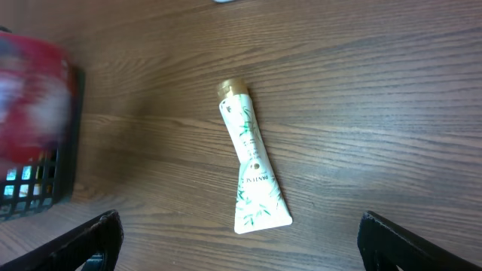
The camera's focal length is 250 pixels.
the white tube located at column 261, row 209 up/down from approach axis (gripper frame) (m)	down by 0.150
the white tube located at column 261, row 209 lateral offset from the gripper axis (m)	right by 0.029
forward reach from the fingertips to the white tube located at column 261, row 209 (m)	0.177
